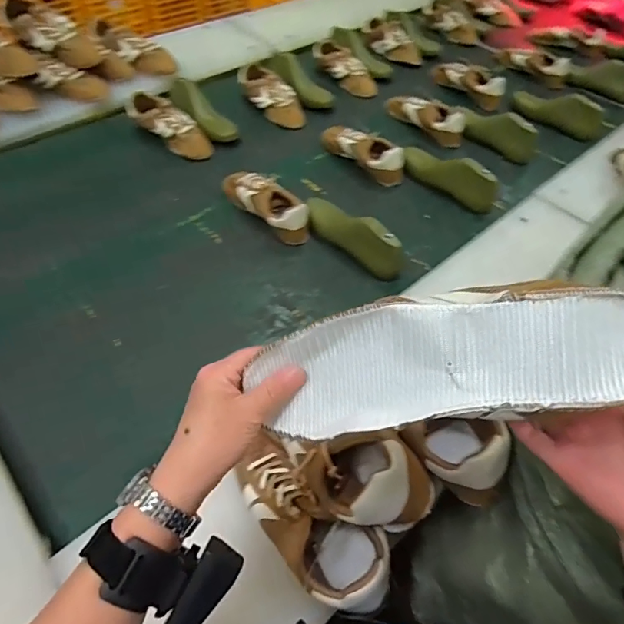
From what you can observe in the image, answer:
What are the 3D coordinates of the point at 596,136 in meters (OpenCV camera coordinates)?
(0.727, -0.448, 1.145)

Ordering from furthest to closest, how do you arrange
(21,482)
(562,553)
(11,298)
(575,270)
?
(11,298) > (21,482) > (575,270) > (562,553)

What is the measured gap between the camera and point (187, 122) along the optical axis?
1.00 metres

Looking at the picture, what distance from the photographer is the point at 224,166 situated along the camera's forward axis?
1.01m

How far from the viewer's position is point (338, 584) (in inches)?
18.96

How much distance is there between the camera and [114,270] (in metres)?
0.78

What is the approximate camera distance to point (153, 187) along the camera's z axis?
961 mm

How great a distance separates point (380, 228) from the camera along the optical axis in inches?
30.82

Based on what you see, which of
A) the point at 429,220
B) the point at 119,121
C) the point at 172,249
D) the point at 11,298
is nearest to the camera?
the point at 11,298

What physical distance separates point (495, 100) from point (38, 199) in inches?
43.38

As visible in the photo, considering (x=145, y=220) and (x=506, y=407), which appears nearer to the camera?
(x=506, y=407)

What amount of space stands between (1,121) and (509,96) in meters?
1.20

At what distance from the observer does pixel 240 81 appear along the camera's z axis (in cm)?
113.7

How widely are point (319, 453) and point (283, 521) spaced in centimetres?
7.7

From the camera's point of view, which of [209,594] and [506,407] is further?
[209,594]

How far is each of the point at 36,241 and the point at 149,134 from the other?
1.254 ft

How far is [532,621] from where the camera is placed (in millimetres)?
451

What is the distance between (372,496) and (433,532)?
18.6cm

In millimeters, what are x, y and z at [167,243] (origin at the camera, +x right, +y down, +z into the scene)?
(-268, -128, 833)

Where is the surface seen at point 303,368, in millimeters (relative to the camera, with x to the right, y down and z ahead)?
(-6, 40, 318)

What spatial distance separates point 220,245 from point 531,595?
0.69 m

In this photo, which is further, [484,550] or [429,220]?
[429,220]

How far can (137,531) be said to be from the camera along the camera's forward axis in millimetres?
278
